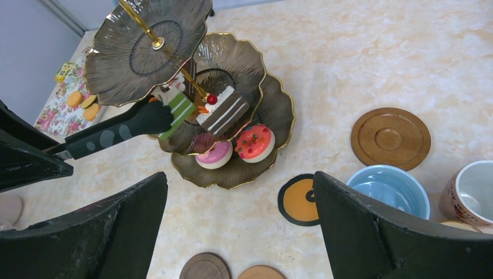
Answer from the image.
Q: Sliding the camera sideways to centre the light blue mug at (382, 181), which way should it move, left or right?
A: Right
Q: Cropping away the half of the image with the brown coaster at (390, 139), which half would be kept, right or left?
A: Left
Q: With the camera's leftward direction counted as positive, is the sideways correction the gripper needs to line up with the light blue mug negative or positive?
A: Negative
